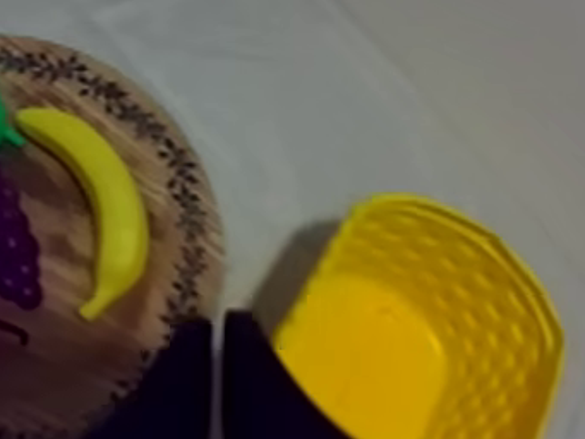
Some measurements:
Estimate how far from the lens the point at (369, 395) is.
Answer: ~453 mm.
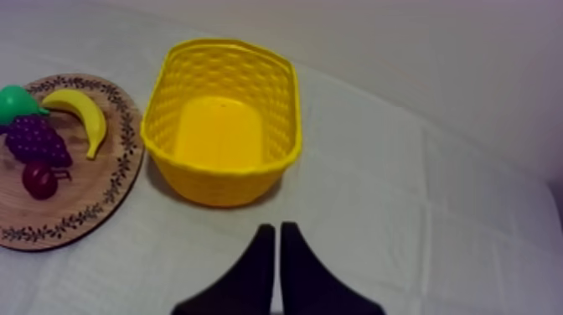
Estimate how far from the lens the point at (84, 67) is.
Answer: ~474 mm.
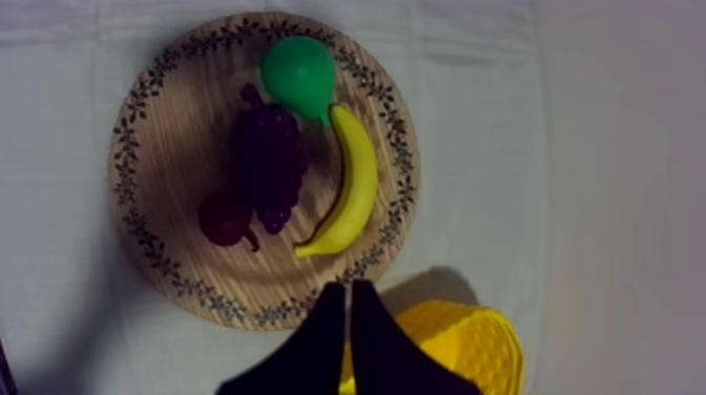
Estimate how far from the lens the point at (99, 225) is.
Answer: ~314 mm.
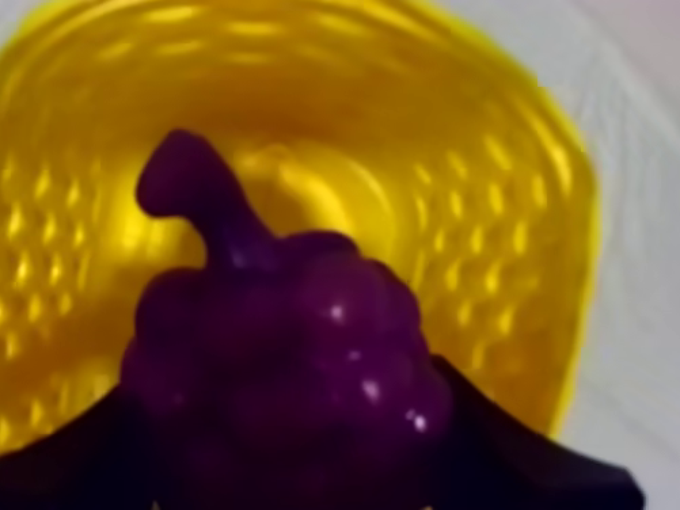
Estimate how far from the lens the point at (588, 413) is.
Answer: ~273 mm.
